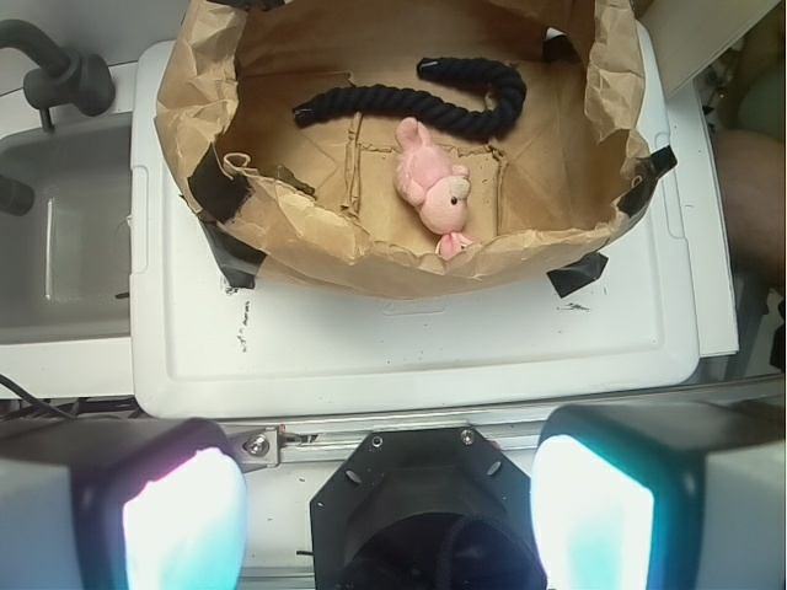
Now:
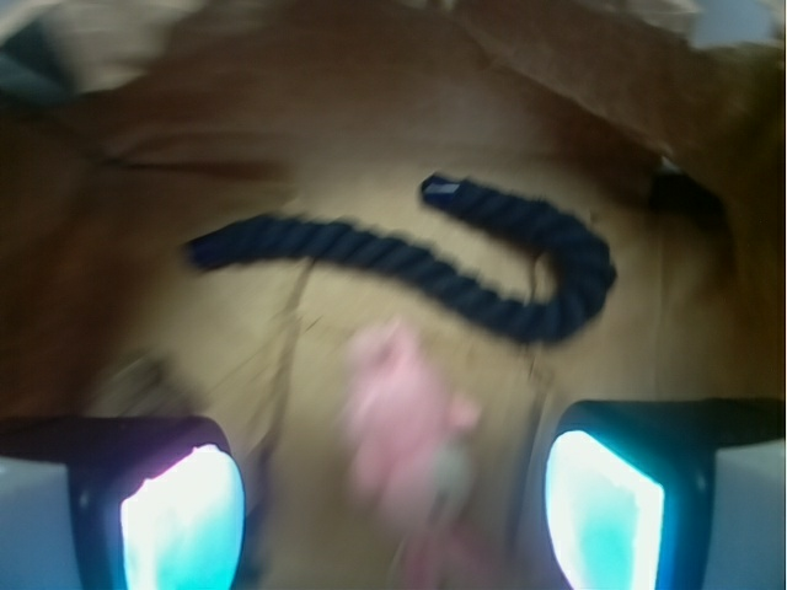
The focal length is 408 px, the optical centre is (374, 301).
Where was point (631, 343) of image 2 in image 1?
[546, 133]
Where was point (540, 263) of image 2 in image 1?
[487, 97]
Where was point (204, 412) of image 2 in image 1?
[314, 202]
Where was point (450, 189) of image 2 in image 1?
[433, 63]
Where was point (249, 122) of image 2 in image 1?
[318, 41]
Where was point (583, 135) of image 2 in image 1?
[500, 26]
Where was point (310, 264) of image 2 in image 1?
[361, 116]
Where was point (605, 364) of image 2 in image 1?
[533, 146]
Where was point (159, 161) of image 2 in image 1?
[265, 71]
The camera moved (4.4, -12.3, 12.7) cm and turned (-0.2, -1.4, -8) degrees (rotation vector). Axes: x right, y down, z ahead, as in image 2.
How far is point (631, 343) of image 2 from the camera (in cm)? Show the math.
Match in image 1: (546, 133)
Lens distortion: too large to triangulate
Depth: about 16.3 cm
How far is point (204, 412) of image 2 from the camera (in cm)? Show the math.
Match in image 1: (314, 202)
Lens distortion: small
Corrected for the turn = (314, 202) rotated by (0.2, 1.4, 8) degrees = (338, 194)
Disparity in y = 194 - 412 = -218 px
Pixels from centre = 194 - 301 = -107 px
Depth = (focal length * move down - pixels from centre * move ahead) / disparity = (408 * (-12.3) - (-107) * 12.7) / (-218) = (-5018.4 - (-1358.9)) / (-218) = -3659.5 / (-218) = 16.8 cm
